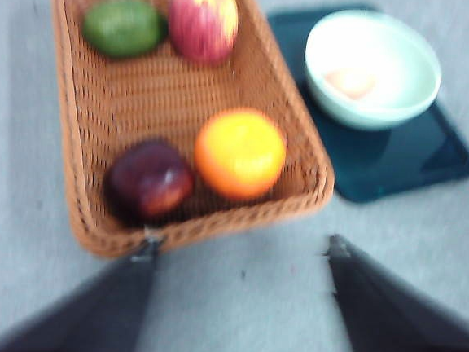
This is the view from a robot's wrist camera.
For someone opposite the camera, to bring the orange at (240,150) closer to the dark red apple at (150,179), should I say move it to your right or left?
right

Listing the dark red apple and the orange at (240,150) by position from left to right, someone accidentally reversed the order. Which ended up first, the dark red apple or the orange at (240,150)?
the orange

